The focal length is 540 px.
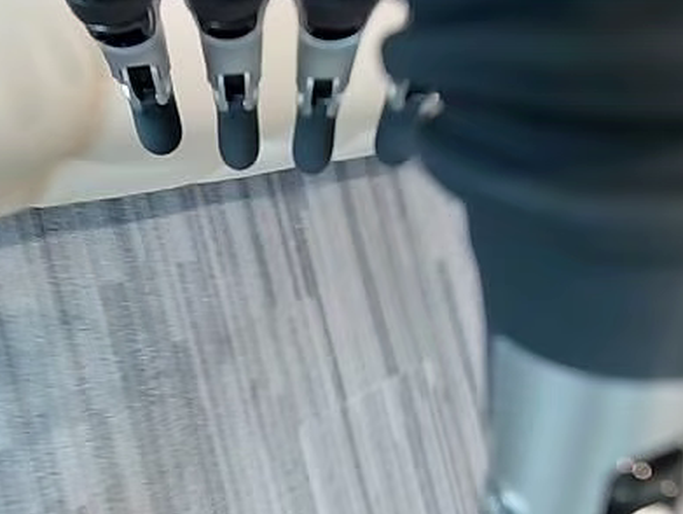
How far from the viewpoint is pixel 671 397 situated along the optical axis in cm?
6.8

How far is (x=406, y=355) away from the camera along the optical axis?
2.616ft

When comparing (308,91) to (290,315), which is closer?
(308,91)

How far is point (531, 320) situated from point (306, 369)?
2.147 ft

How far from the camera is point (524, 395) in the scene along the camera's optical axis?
0.078 m

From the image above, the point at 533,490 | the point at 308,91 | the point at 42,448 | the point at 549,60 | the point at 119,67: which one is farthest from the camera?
the point at 42,448

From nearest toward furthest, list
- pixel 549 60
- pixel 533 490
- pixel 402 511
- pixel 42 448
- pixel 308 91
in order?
pixel 549 60 < pixel 533 490 < pixel 308 91 < pixel 42 448 < pixel 402 511

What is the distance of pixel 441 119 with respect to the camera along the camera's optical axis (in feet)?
0.226

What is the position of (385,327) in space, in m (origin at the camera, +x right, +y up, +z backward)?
(0.061, -0.100, -0.779)

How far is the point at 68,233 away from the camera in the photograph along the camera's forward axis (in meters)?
0.597

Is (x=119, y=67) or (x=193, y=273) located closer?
(x=119, y=67)

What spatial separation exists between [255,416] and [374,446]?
0.181 m

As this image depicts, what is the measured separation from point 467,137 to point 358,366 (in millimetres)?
704

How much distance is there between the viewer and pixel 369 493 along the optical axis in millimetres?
741

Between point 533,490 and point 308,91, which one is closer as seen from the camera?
point 533,490

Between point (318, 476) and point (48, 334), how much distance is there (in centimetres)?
36.8

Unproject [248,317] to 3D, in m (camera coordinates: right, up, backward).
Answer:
(-0.116, -0.075, -0.677)

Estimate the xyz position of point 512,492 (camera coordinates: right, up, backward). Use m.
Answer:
(0.023, -0.032, -0.076)

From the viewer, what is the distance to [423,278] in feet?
2.715

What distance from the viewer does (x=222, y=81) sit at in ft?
0.592

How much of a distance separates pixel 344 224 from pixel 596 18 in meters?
0.703

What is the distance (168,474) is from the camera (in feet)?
2.034

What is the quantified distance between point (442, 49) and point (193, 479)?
662mm
